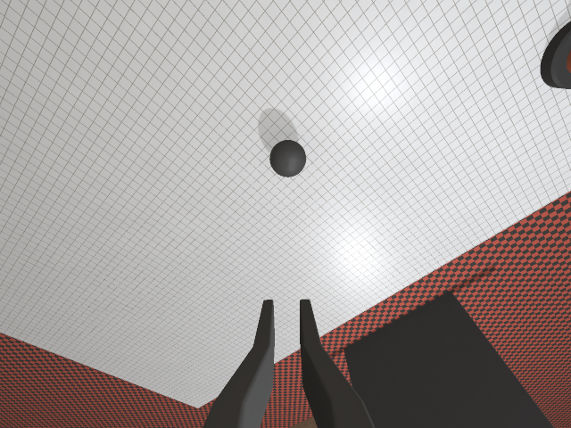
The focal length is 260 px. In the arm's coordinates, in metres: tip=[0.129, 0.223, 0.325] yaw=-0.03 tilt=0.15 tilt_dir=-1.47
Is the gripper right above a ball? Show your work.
Ball: pixel (287, 158)
Spot straight below the gripper: (280, 136)
Gap right in the picture: about 0.010 m
Gap up in the picture: about -0.018 m
Picture right, in the arm's axes = (cos(yaw), sin(yaw)) = (cos(-0.03), sin(-0.03)) = (1.000, -0.030)
Picture up, in the arm's axes = (-sin(yaw), cos(yaw)) = (0.030, 1.000)
Move = gap right * picture right + gap up * picture up = 0.010 * (1.000, -0.030) + (-0.018) * (0.030, 1.000) = (0.009, -0.018) m
Goal = tip + move = (0.129, 0.223) + (0.009, -0.018) = (0.138, 0.205) m
Length of the move = sqrt(0.009^2 + (-0.018)^2) = 0.02012 m
Lined up (within 0.02 m)? 0.02012 >= 0.02, so no
